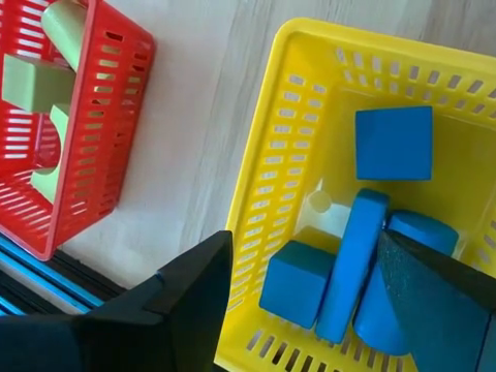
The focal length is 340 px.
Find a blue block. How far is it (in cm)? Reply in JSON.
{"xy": [393, 129], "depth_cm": 13.6}
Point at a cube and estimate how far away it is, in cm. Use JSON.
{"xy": [39, 82], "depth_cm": 21.1}
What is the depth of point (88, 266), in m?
0.266
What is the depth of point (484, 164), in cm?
15.4
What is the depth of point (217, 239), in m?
0.098
